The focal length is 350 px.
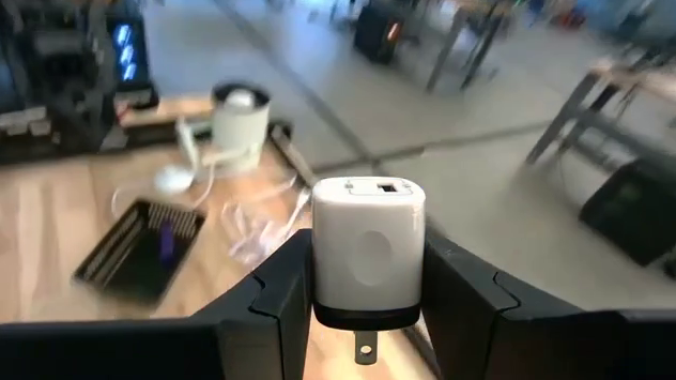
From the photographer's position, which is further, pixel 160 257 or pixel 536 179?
pixel 536 179

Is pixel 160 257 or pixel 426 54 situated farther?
pixel 426 54

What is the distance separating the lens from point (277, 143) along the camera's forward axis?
78.7cm

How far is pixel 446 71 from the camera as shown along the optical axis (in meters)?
3.44

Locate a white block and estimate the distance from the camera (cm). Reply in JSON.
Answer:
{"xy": [368, 246], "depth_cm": 8.2}

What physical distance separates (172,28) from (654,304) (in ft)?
13.31

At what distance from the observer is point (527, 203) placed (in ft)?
7.91

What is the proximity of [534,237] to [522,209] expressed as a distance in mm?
240

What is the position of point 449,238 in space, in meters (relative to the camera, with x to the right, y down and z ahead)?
(0.640, 0.275, 1.991)

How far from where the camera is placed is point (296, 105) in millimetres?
2621

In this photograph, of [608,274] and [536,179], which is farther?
[536,179]

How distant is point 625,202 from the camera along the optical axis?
2.11 m

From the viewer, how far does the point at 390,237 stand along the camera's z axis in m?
0.08

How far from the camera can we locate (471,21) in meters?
3.62

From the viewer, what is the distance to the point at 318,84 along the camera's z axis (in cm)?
294.3

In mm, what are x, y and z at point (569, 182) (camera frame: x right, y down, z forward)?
(1841, -60, 2739)

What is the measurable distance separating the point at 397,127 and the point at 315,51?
1305 mm

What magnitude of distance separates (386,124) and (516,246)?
1.27 m
